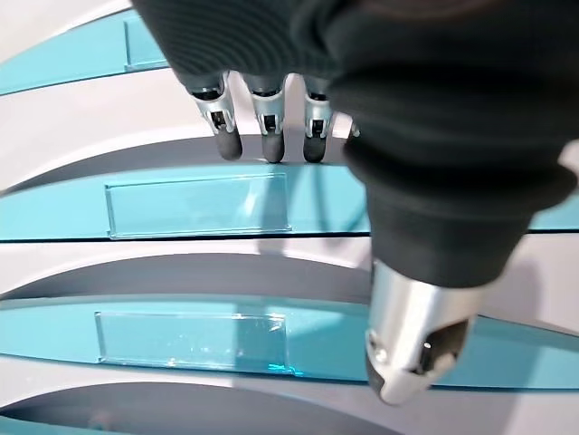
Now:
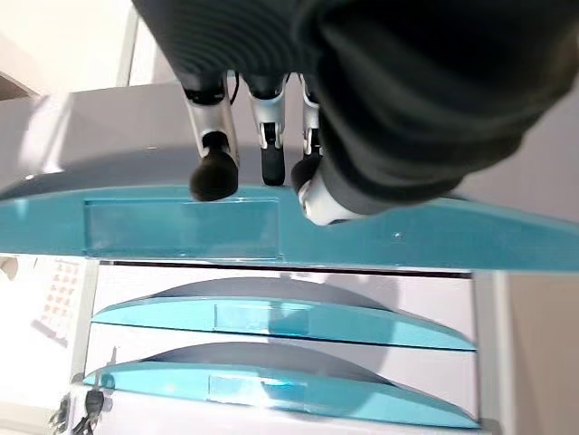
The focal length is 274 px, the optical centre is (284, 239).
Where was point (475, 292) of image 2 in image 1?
out of view
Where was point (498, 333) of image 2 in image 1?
out of view
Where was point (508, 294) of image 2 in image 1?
out of view
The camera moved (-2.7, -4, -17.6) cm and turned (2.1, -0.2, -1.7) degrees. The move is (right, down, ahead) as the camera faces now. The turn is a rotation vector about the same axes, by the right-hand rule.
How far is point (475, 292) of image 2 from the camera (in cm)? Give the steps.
Match in image 1: out of view, so can't triangulate
Estimated depth ≈ 27.1 cm
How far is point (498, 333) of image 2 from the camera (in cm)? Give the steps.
Match in image 1: out of view, so can't triangulate
Estimated depth ≈ 26.3 cm
